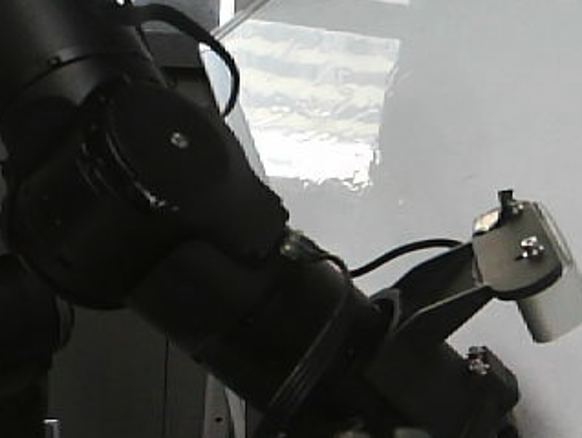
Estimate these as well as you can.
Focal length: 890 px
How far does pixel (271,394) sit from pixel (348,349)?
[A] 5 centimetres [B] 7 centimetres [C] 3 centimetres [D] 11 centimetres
C
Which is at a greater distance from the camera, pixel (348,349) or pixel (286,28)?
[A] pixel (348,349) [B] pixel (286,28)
B
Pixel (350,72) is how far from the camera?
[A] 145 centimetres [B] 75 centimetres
B
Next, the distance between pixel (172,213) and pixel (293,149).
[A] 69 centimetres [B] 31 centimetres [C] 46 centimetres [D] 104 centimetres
C
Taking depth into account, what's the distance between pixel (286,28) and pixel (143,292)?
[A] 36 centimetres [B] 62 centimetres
B
